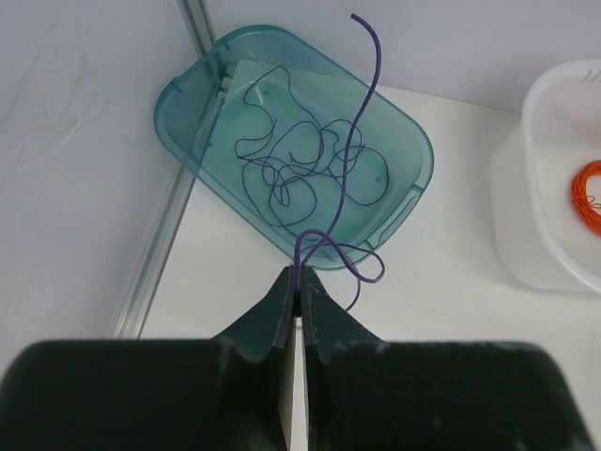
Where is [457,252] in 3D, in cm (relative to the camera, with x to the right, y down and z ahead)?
(24.2, 2.6, 52.1)

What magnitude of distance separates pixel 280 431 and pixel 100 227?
0.48 metres

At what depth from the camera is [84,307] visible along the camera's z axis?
1.581 feet

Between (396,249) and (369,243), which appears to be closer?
(369,243)

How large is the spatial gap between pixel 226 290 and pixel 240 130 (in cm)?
25.7

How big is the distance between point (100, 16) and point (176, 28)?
160 millimetres

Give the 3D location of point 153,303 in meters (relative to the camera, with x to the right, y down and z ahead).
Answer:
(-0.194, 0.100, 0.530)

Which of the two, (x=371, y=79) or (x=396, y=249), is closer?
(x=396, y=249)

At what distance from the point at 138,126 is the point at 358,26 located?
0.33 metres

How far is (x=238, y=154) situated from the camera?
58.1 cm

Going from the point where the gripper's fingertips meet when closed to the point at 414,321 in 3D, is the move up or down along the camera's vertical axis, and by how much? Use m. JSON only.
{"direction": "down", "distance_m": 0.103}

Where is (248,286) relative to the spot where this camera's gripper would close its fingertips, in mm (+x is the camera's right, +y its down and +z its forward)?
(-57, 57, 374)

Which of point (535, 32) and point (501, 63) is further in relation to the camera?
point (501, 63)

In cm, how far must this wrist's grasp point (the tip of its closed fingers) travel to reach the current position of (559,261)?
34.7

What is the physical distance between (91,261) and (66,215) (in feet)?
0.28

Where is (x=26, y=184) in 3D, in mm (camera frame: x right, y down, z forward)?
(-248, -47, 352)

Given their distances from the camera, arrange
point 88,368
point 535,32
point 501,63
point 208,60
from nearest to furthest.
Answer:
point 88,368, point 535,32, point 501,63, point 208,60

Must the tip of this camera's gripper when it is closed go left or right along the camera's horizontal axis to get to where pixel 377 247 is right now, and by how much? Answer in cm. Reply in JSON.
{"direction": "right", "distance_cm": 10.8}

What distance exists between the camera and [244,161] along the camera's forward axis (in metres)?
0.58

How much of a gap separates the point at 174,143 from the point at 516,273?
499 mm

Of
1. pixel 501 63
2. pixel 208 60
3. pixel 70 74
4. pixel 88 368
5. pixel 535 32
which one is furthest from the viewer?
pixel 208 60

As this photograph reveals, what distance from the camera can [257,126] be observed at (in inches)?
23.37

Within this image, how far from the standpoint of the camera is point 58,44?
347 mm

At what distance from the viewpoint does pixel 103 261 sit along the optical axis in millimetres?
498

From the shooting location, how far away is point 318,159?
0.57 meters

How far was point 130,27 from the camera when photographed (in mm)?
437

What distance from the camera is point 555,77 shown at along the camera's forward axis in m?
0.43
